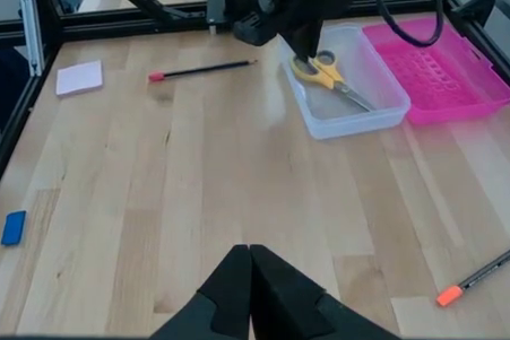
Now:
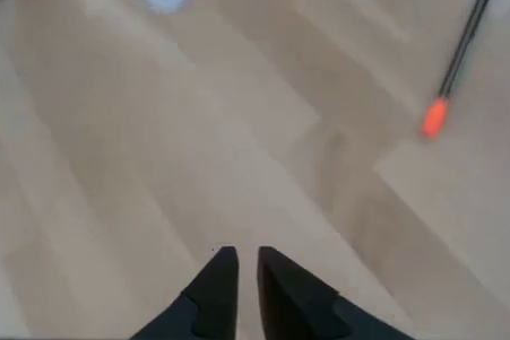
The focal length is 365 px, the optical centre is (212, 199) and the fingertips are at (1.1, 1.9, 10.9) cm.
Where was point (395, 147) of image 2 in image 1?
[413, 297]
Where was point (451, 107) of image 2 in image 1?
[463, 297]
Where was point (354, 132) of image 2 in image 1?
[391, 274]
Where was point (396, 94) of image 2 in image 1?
[432, 268]
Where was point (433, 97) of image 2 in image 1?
[454, 284]
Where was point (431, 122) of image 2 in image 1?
[446, 296]
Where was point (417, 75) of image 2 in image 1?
[452, 266]
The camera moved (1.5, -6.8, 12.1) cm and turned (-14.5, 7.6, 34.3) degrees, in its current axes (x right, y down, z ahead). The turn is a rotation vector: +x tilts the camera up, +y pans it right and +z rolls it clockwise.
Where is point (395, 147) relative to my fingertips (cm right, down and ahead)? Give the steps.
In image 1: (413, 297)
Lens distortion: small
With the camera's turn undone = (413, 297) rotated by (14.5, -7.6, -34.3) degrees = (349, 97)
Shift in y = 97 - 147 = -50 px
Pixels from centre = 97 - 199 = -102 px
Depth = (focal length * move down - pixels from centre * move ahead) / shift = (365 * (-6.8) - (-102) * 12.1) / (-50) = (-2482 - (-1234.2)) / (-50) = -1247.8 / (-50) = 25.0 cm
Right of the camera = (x - centre x) * depth / focal length = (395 - 212) * 25.0 / 365 = 12.5 cm
Down from the camera = (y - centre y) * depth / focal length = (147 - 199) * 25.0 / 365 = -3.6 cm
Offset = (right, down, depth) - fingertips = (12.5, -3.6, 25.0) - (1.1, 1.9, 10.9) = (11.4, -5.5, 14.1) cm
Would the fingertips close on that exact spot? no
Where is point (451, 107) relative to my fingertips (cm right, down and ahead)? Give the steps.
In image 1: (463, 297)
Lens distortion: small
With the camera's turn undone = (463, 297) rotated by (14.5, -7.6, -34.3) degrees = (387, 71)
Shift in x = 387 - 451 = -64 px
Pixels from centre = 387 - 212 = 175 px
Depth = (focal length * move right - pixels from centre * move ahead) / shift = (365 * 1.5 - 175 * 12.1) / (-64) = (547.5 - 2117.5) / (-64) = -1570 / (-64) = 24.5 cm
Right of the camera ≈ 16.3 cm
Down from the camera ≈ -6.3 cm
Offset = (right, down, depth) - fingertips = (16.3, -6.3, 24.5) - (1.1, 1.9, 10.9) = (15.2, -8.2, 13.6) cm
Would the fingertips close on that exact spot? no
